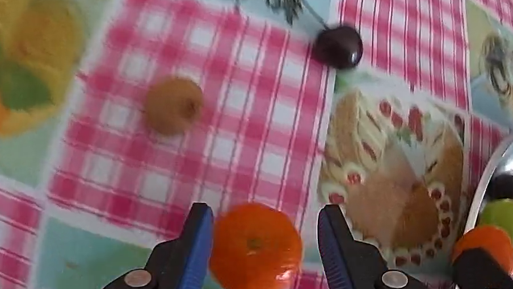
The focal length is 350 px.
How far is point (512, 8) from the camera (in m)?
0.296
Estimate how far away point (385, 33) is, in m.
0.217
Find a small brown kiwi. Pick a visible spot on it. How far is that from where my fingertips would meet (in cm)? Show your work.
Where the fingertips would meet: pixel (261, 211), depth: about 13.1 cm
Small brown kiwi: pixel (172, 108), depth: about 14.0 cm
Ahead = object depth - fingertip depth = 14.0 - 13.1 = 0.9 cm
Right of the fingertips: about -3.7 cm
Down from the fingertips: about -4.0 cm
Total distance = sqrt(ahead^2 + right^2 + down^2) = sqrt(0.9^2 + (-3.7)^2 + (-4.0)^2) = 5.5 cm
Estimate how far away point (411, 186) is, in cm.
19.3
